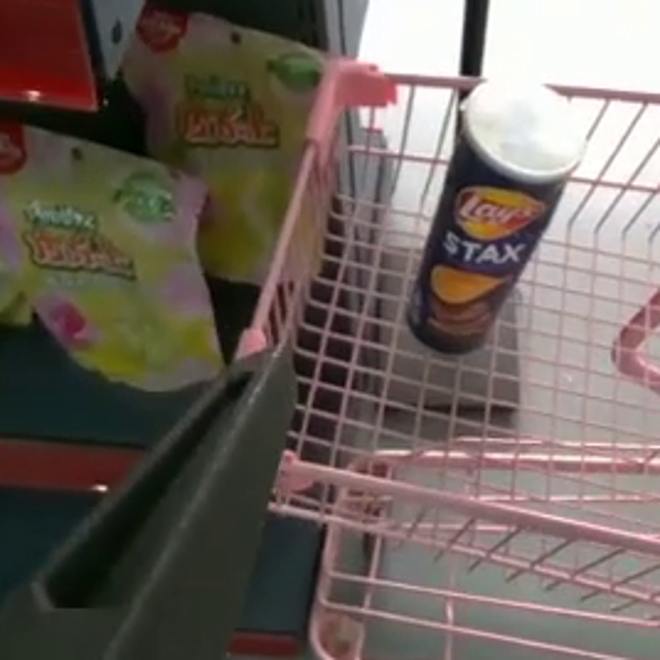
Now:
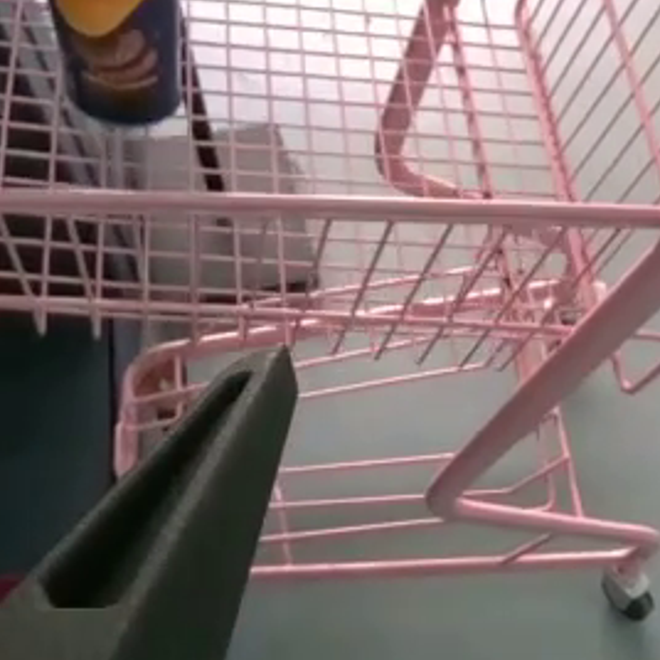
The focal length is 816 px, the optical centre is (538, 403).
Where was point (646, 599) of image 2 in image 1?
out of view
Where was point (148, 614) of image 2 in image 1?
on the gripper
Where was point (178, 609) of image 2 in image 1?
on the gripper
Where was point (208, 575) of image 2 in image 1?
on the gripper
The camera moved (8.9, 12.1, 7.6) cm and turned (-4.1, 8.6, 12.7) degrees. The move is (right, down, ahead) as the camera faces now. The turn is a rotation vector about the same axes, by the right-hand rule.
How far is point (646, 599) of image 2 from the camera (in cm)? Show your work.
Same point in image 1: out of view, so can't triangulate
Depth ~ 100.6 cm
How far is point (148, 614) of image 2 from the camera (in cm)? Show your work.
Same point in image 1: it moves with the camera, so can't triangulate
Depth ~ 7.9 cm
